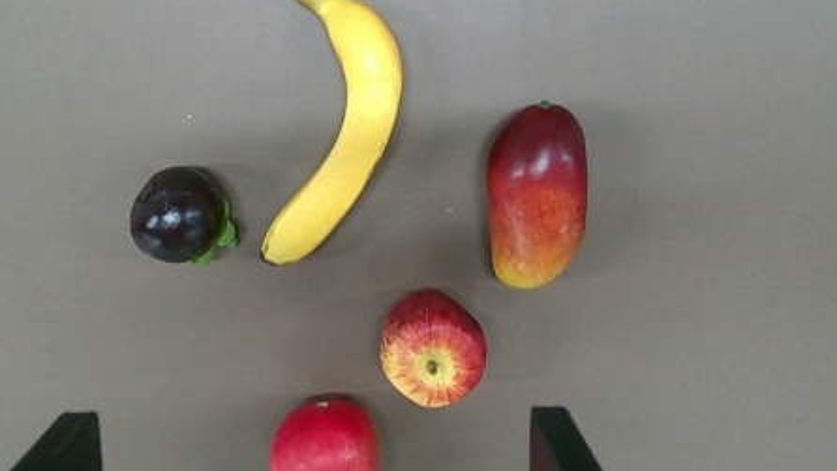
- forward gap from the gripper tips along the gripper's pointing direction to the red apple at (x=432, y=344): 29 cm
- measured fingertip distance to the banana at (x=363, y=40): 32 cm
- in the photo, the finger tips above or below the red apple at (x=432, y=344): below
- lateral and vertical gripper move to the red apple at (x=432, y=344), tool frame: 5 cm to the right, 9 cm down
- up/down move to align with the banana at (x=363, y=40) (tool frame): 11 cm up
